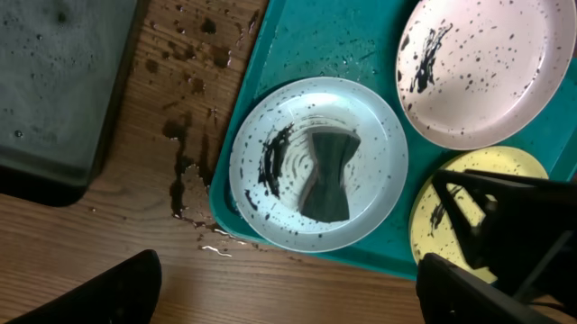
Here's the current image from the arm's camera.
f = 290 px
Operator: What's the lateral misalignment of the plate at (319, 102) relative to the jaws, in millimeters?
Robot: 31 millimeters right, approximately.
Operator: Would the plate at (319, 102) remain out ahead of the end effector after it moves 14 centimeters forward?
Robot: Yep
